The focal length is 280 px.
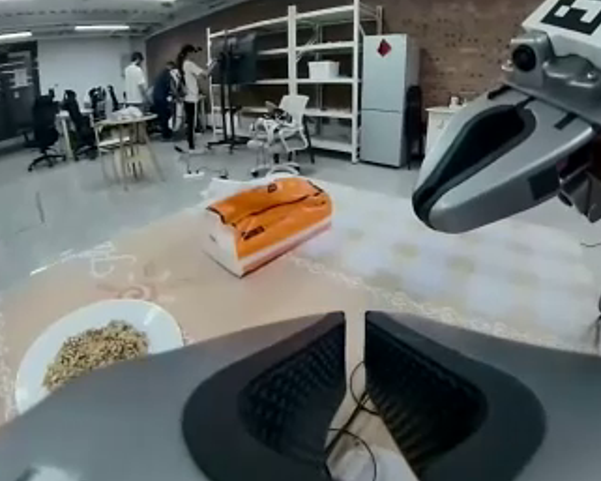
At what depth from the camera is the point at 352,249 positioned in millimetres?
363

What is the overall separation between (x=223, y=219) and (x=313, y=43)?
13.088ft

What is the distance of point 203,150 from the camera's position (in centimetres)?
387.1

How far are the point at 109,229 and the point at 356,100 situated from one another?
2828 millimetres

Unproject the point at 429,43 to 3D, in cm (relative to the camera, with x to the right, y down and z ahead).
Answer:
(150.5, -231.6, 256.1)

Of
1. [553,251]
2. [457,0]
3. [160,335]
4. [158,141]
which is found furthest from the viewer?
[158,141]

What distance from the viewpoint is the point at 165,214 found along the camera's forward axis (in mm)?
2306

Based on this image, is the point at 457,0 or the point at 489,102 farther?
the point at 457,0

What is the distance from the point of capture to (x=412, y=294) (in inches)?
11.17

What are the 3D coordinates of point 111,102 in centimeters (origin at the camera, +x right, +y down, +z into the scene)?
(-406.6, -264.1, 496.6)

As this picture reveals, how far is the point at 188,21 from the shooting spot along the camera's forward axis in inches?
174.71

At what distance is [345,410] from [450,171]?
0.180 m

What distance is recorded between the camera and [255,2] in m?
3.672

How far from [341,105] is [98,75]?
511.8 cm

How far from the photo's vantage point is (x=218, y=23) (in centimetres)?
433.8

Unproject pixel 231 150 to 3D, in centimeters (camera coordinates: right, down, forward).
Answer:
(-103.1, -126.7, 392.5)

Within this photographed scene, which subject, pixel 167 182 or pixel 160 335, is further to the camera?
pixel 167 182

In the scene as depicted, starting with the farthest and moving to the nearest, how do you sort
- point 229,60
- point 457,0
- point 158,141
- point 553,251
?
1. point 158,141
2. point 229,60
3. point 457,0
4. point 553,251

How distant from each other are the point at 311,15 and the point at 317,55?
0.553 metres

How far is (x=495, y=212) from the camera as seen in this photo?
0.432 ft

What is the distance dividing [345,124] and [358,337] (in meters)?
3.611

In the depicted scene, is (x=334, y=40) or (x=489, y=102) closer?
(x=489, y=102)

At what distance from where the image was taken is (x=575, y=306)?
220 mm
